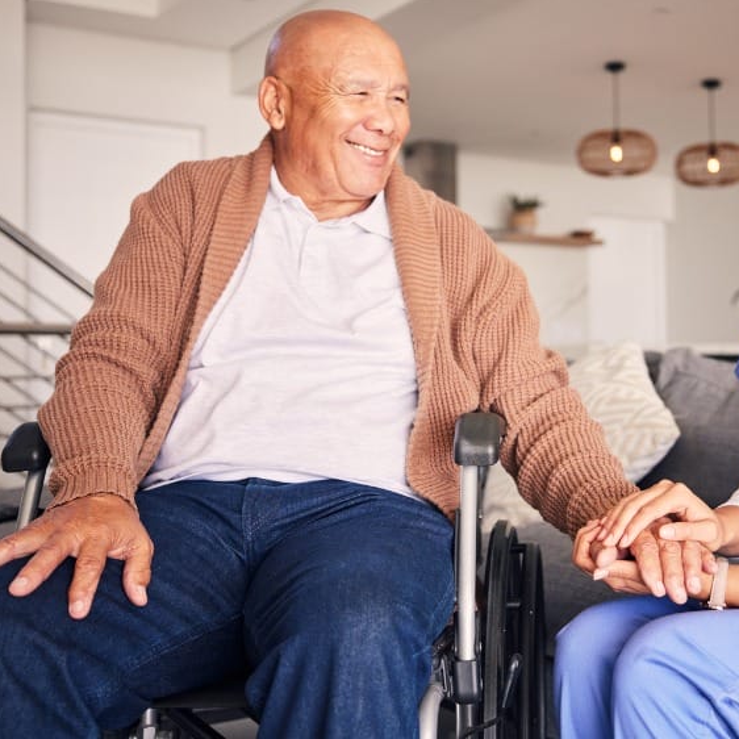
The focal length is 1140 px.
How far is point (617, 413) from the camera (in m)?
2.547
